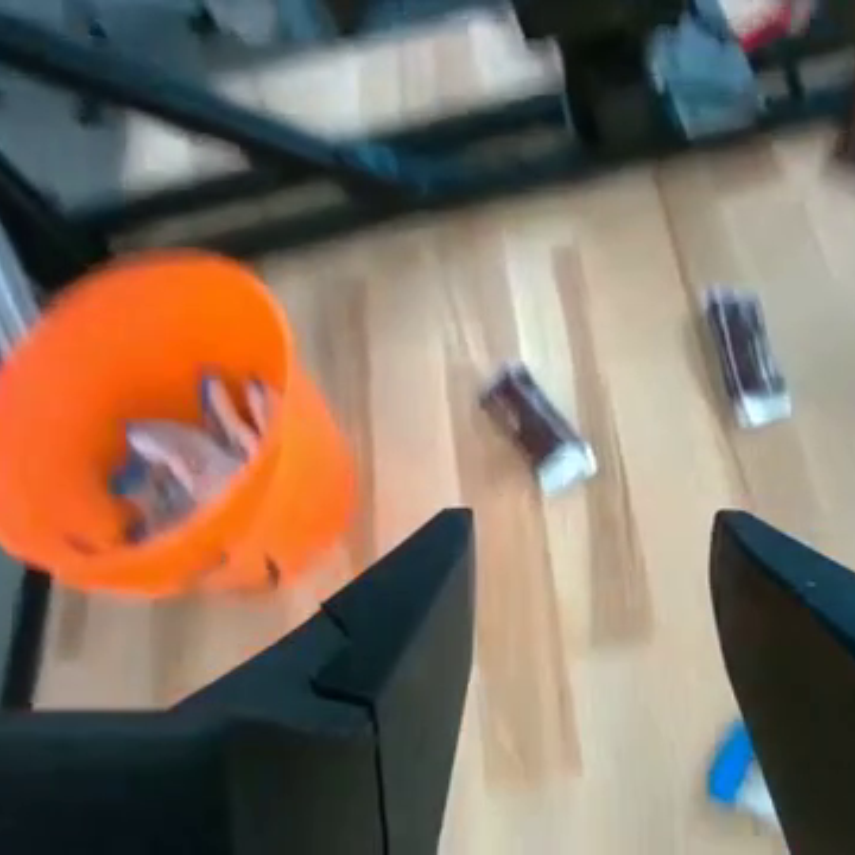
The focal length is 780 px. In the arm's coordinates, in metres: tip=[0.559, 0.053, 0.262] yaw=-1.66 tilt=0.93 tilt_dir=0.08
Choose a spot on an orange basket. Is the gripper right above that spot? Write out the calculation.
Orange basket: pixel (143, 440)
Spot straight below the gripper: (699, 777)
Error right in the image ≈ -0.245 m
Error up in the image ≈ 0.144 m
Image right, in the arm's axes = (cos(yaw), sin(yaw)) = (cos(-1.66), sin(-1.66)) = (-0.089, -0.996)
Image up, in the arm's axes = (-sin(yaw), cos(yaw)) = (0.996, -0.089)
Move = error right × image right + error up × image up = -0.245 × (-0.089, -0.996) + 0.144 × (0.996, -0.089) = (0.165, 0.231) m
Target = tip + move = (0.559, 0.053) + (0.165, 0.231) = (0.724, 0.284) m
Distance to move = √(0.165² + 0.231²) = 0.284 m
Lined up (within 0.02 m)? 0.284 ≥ 0.02, so no
